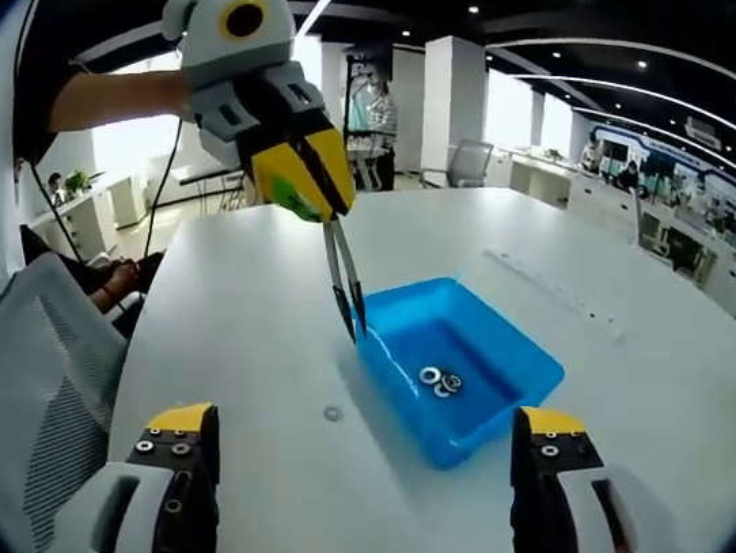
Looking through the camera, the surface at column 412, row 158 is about 4394 mm away.
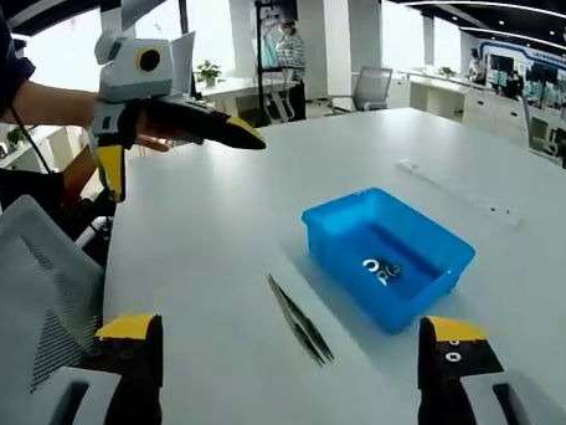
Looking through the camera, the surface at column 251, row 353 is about 210 mm away.
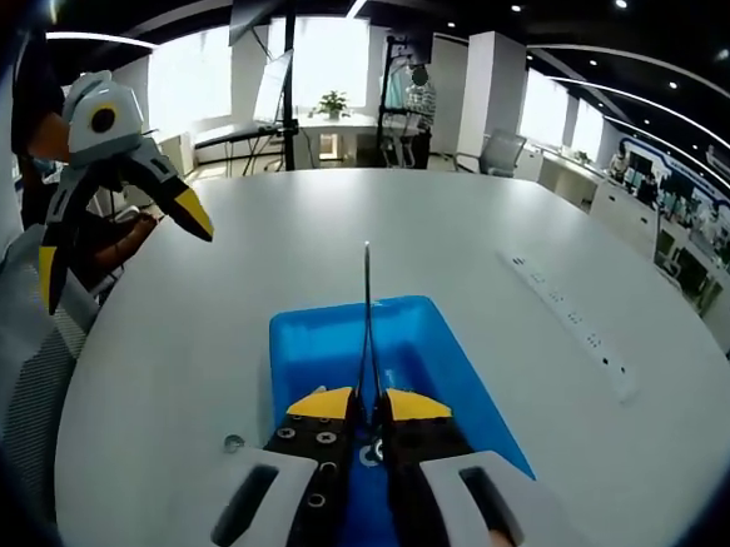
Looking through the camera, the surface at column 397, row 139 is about 2047 mm away.
